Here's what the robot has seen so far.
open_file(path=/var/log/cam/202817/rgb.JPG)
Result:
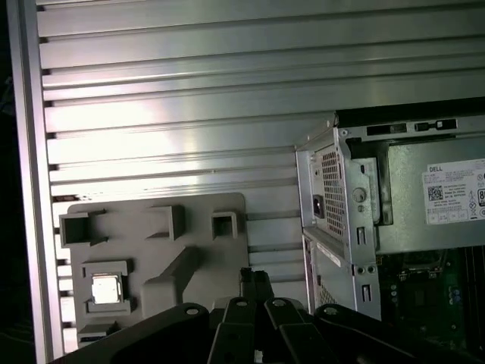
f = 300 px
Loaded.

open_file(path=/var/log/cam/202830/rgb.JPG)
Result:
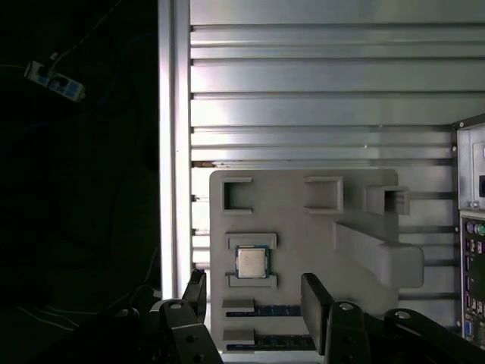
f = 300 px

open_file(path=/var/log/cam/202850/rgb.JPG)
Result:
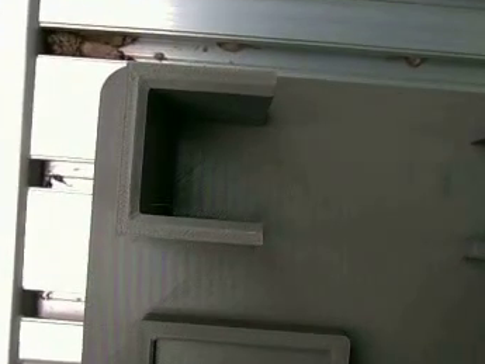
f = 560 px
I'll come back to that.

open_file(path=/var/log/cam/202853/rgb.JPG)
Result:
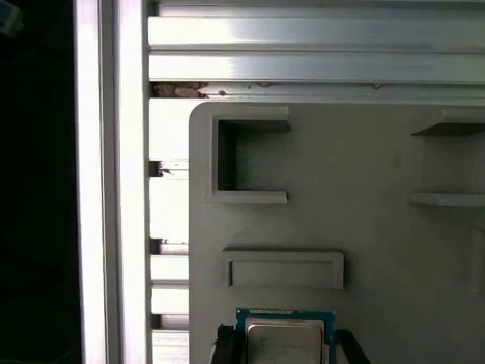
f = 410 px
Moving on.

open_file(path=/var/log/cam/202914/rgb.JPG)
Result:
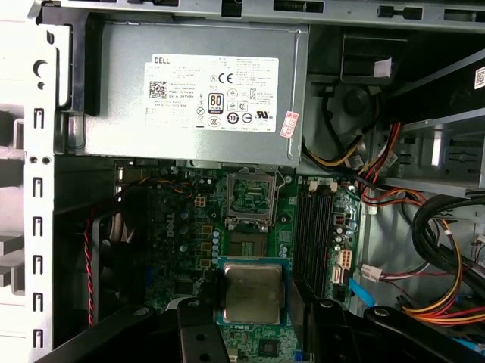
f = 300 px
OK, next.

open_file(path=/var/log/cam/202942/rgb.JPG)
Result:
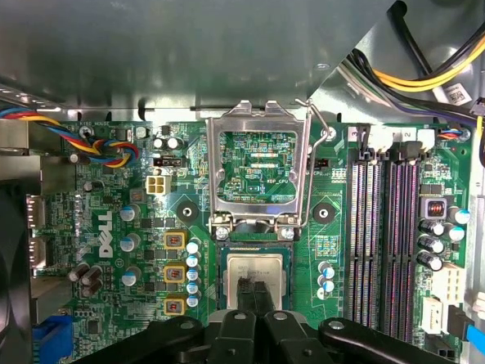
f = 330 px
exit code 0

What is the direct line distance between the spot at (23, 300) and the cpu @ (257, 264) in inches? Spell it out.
Four inches.
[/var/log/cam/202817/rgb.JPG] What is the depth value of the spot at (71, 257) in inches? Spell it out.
Fifteen inches.
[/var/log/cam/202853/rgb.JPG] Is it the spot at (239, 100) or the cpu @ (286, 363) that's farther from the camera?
The spot at (239, 100).
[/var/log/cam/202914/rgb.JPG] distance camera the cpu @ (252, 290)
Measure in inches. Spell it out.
Six inches.
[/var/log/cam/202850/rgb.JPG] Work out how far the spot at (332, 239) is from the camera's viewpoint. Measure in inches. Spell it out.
Six inches.
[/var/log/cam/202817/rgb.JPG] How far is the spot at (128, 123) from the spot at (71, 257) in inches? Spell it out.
Seven inches.
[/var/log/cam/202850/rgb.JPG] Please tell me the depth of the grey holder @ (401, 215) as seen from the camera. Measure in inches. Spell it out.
Six inches.
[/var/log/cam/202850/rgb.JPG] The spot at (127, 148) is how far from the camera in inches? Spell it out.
Five inches.
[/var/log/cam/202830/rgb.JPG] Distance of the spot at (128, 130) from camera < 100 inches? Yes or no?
Yes.
